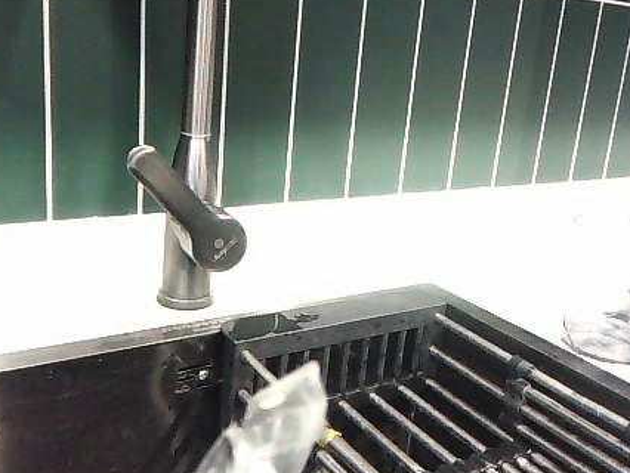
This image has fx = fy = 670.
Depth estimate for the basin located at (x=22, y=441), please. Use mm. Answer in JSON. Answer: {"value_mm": 443}
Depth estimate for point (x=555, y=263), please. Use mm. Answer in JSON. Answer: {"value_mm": 763}
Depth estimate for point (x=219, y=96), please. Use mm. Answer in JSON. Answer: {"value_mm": 609}
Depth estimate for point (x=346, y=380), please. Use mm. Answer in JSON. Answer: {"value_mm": 564}
